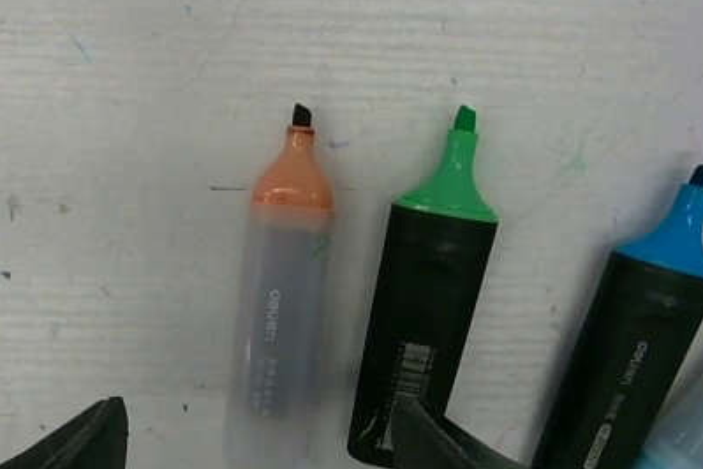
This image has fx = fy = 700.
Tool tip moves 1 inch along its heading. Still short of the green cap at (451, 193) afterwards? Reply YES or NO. YES.
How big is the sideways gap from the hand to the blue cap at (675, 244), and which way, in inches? Right by 4.1 inches.
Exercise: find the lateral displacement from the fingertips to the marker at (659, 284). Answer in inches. Right by 3.9 inches.
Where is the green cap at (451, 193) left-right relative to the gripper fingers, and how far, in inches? Right by 1.9 inches.
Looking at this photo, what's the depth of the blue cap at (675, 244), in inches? 6.8 inches.
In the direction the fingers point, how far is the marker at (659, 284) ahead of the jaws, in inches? 1.2 inches.
